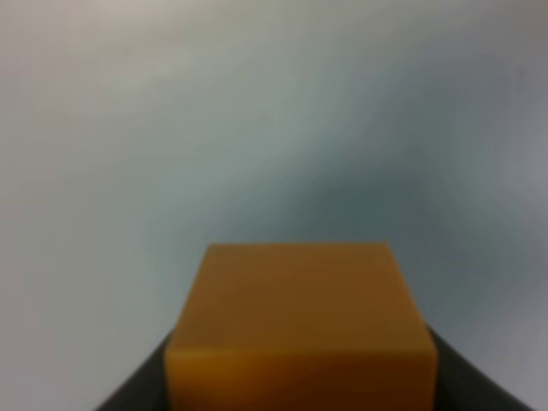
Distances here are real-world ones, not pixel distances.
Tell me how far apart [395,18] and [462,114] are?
5.0cm

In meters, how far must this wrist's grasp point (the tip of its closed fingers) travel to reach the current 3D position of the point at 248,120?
0.12

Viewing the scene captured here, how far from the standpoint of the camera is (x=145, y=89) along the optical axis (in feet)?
0.67

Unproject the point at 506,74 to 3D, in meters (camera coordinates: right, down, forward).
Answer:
(0.096, -0.055, 0.214)

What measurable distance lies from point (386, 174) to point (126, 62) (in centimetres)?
11.6

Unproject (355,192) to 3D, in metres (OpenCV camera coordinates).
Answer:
(0.037, -0.007, 0.226)

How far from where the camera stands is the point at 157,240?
0.23 m

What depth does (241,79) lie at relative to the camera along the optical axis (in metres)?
0.21

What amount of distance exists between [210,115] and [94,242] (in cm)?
7.6

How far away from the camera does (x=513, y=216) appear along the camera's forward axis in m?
0.24

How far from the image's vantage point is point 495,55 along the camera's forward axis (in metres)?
0.21

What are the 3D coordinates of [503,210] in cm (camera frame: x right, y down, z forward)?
(10.4, 0.1, 23.5)

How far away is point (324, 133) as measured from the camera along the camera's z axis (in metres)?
0.22

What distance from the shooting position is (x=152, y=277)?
0.765ft

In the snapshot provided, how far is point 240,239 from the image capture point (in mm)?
230

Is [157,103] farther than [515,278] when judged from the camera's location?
No

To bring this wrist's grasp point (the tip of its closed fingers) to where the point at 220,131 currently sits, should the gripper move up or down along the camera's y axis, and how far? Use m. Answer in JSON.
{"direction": "up", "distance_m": 0.063}

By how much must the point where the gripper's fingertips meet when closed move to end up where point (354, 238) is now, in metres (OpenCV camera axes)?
(0.033, -0.017, 0.115)

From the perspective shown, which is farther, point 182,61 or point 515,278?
point 515,278

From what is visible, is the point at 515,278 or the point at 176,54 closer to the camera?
the point at 176,54

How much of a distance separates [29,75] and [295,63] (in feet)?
0.34

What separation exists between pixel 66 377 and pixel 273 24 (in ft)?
0.50

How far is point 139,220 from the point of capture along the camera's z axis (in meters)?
0.22

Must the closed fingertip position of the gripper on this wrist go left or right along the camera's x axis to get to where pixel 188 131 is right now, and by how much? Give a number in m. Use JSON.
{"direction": "left", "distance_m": 0.039}

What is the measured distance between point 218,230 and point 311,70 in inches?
3.10
